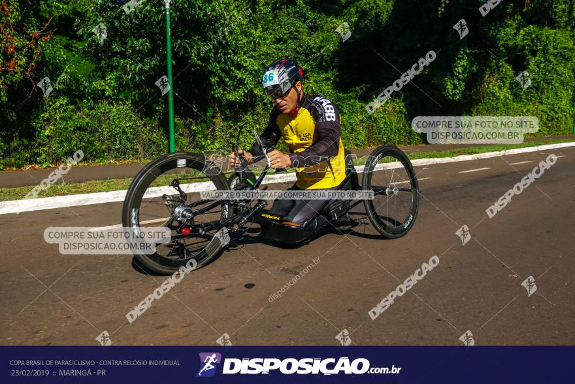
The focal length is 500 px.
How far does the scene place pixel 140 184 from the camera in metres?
3.83

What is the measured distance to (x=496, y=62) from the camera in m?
22.9

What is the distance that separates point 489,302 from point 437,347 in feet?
3.09

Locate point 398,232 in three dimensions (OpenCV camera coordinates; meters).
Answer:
(1.24, 0.45, 5.55)

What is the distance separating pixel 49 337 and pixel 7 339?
25 cm

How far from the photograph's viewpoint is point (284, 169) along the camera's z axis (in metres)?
4.36

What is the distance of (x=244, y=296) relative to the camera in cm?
390

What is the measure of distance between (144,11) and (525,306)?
11.6m

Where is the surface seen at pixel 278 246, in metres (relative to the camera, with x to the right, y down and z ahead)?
(-0.09, 0.58, 5.21)

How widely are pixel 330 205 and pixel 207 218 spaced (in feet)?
4.29

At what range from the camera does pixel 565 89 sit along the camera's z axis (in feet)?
86.2

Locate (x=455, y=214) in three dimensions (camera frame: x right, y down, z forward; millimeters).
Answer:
(2296, 313, 6797)

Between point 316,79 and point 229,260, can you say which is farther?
point 316,79

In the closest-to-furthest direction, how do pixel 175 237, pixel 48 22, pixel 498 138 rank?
1. pixel 175 237
2. pixel 48 22
3. pixel 498 138

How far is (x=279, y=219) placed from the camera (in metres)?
4.62

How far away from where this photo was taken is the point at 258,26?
18828 millimetres

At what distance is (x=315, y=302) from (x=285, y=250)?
4.51ft

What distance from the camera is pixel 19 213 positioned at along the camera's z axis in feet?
24.4

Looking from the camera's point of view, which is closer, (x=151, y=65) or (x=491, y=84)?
(x=151, y=65)

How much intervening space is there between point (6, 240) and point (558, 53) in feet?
89.5

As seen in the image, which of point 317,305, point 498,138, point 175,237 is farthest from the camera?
point 498,138

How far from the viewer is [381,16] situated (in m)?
23.7

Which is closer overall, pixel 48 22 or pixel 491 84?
pixel 48 22
